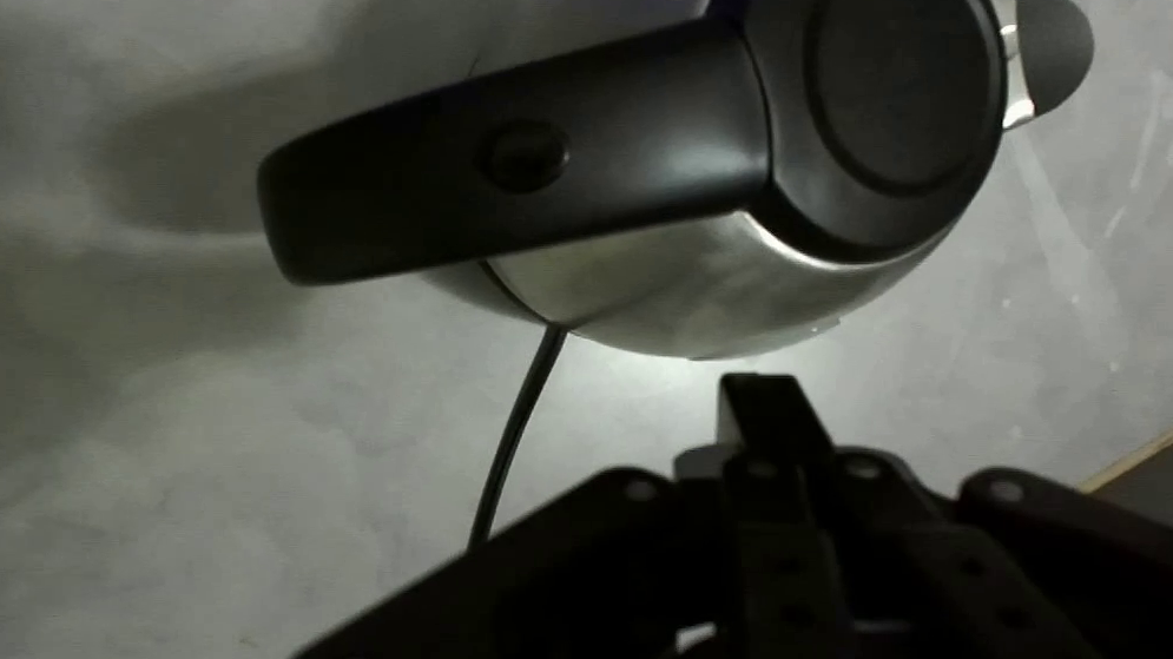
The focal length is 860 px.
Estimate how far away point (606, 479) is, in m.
0.123
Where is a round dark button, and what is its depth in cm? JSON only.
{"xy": [522, 158], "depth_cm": 17.5}
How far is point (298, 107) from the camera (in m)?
0.376
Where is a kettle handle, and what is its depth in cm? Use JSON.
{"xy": [601, 140], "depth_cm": 17.7}
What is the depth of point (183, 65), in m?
0.364
